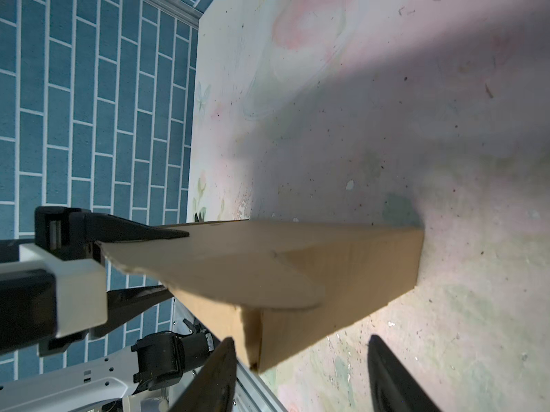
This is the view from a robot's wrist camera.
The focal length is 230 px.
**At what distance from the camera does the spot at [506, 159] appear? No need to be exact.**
150 mm

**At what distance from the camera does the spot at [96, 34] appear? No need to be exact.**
630 mm

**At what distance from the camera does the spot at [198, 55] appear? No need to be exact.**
691 mm

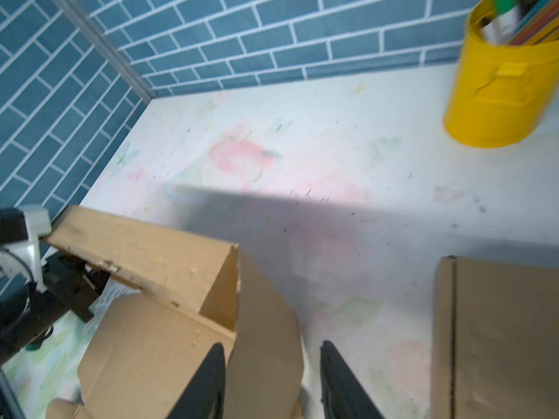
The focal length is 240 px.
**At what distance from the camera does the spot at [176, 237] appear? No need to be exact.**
184 mm

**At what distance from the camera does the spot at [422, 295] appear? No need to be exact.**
250 mm

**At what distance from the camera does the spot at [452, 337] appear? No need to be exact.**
185 mm

